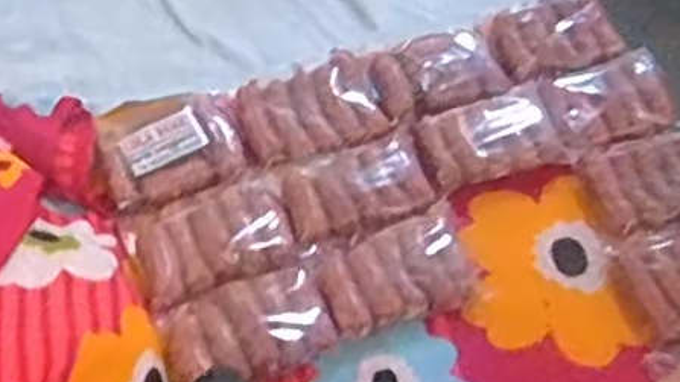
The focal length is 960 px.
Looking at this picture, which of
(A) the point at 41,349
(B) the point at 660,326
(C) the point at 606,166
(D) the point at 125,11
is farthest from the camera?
(D) the point at 125,11

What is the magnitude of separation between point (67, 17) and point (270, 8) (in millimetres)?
209

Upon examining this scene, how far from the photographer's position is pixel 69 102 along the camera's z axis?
91.0 centimetres

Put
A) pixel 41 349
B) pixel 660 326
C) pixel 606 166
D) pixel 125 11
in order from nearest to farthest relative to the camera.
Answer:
1. pixel 41 349
2. pixel 660 326
3. pixel 606 166
4. pixel 125 11

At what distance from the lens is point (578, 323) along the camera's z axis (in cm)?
83.1

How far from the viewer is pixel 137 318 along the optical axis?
2.588 feet

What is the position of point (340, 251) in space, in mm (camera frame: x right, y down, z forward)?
(1, 52, 843)

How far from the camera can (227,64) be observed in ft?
3.283

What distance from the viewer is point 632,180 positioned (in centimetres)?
89.3

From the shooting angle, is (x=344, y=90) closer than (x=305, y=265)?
No

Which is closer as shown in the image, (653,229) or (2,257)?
(2,257)

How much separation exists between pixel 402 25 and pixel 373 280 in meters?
0.335

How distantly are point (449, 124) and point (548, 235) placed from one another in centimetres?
13.9

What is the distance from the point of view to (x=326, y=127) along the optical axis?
0.929 meters

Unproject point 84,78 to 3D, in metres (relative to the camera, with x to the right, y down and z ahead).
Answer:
(-0.249, -0.111, 0.957)

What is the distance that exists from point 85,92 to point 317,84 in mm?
223

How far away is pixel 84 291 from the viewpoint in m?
0.775

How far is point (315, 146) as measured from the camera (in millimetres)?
916

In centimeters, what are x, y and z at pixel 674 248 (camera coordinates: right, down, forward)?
(30.1, 5.2, 85.2)

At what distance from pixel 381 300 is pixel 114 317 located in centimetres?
21.6

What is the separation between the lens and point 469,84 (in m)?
0.952

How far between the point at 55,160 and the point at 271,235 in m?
0.198

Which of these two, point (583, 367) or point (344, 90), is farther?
point (344, 90)
